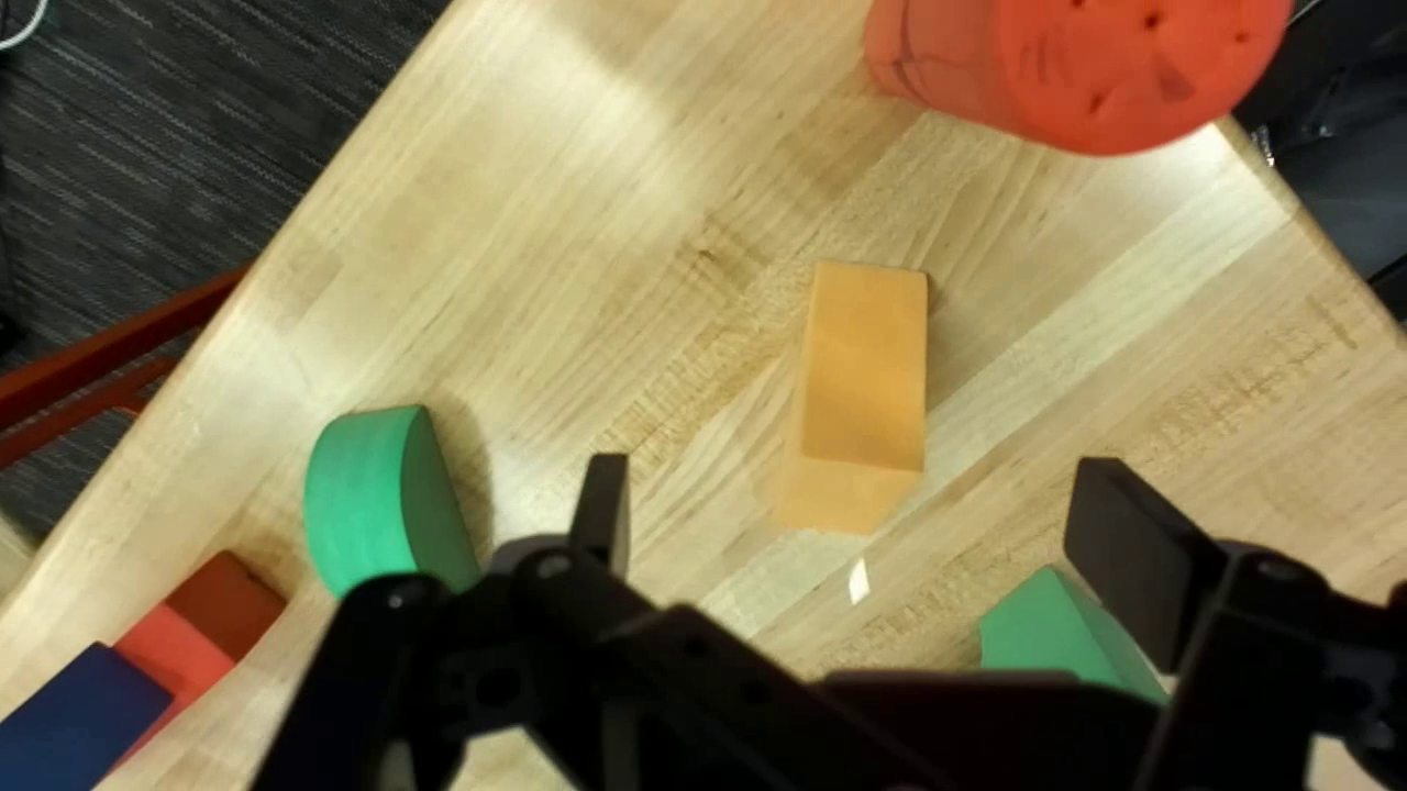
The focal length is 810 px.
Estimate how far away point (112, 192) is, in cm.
125.5
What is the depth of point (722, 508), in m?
0.311
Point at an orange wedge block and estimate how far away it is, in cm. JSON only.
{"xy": [864, 375], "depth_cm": 25.3}
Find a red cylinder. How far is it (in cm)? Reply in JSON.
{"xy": [989, 66], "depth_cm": 11.3}
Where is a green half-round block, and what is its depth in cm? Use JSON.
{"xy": [368, 496], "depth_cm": 27.6}
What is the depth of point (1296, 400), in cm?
28.1
